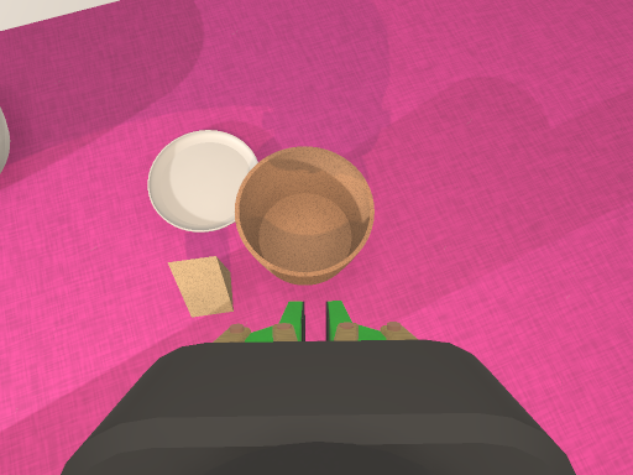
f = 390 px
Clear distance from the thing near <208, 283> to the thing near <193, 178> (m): 0.05 meters
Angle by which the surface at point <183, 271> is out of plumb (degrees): 32°
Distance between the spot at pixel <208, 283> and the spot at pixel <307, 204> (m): 0.15 meters
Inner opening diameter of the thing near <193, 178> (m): 0.13 meters
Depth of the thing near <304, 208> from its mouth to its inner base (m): 0.09 meters
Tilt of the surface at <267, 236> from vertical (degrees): 90°
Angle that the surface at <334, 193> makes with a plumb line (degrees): 7°
